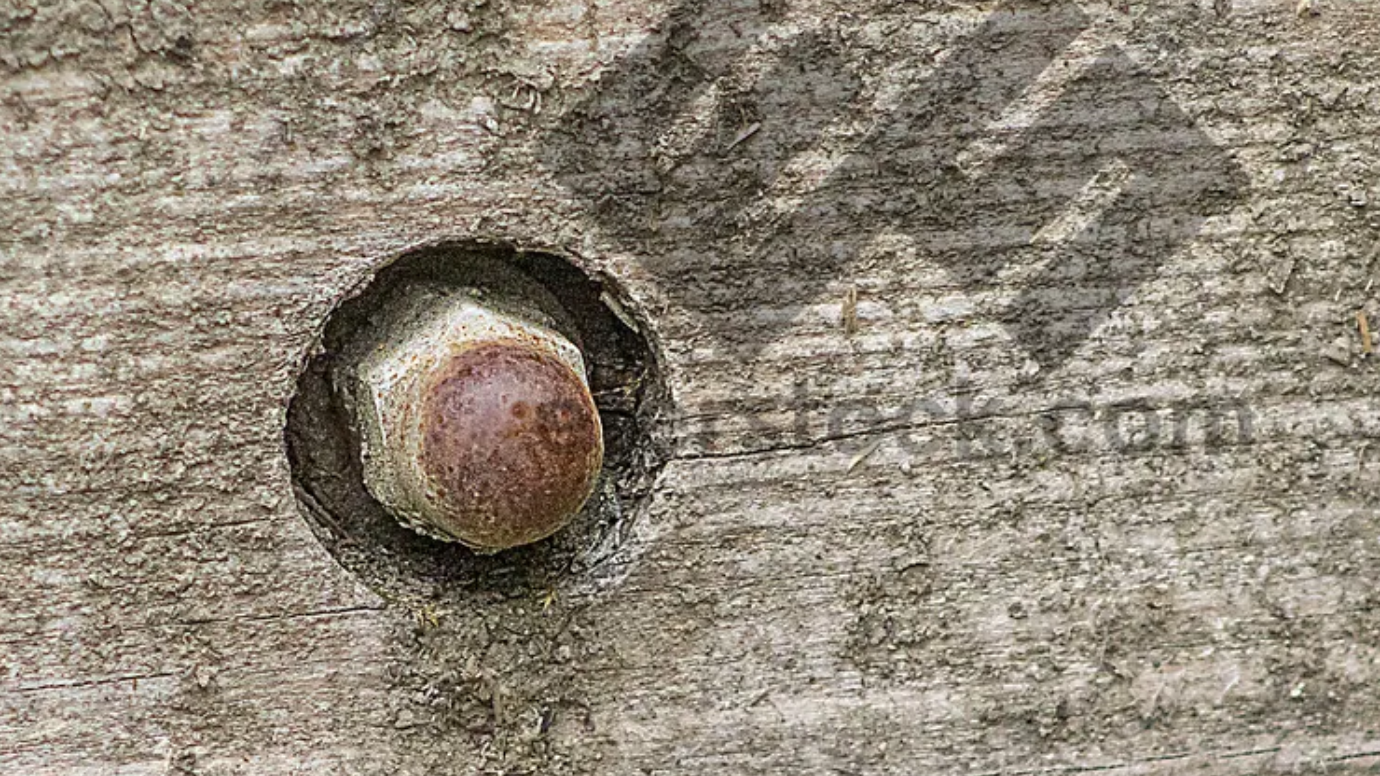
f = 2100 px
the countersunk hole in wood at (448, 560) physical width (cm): 2.8
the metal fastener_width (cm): 1.9
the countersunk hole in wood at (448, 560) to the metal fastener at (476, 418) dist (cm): 2.4
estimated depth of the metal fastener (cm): 14.2
